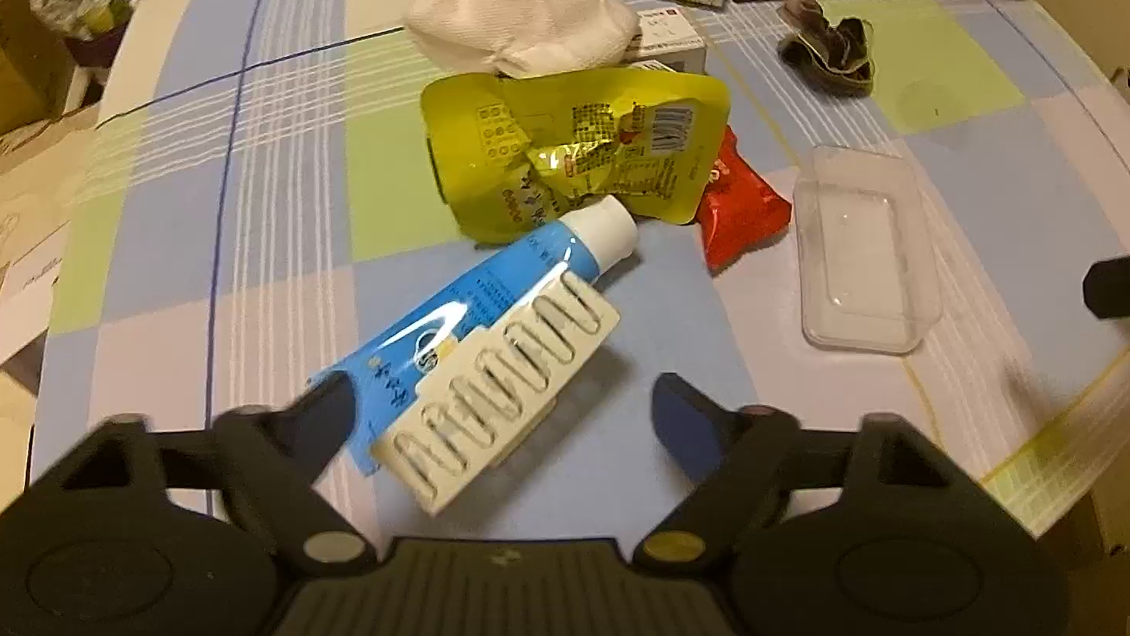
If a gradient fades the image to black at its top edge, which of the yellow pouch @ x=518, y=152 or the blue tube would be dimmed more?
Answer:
the yellow pouch
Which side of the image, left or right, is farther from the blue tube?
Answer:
right
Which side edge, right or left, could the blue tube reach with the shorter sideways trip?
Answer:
left
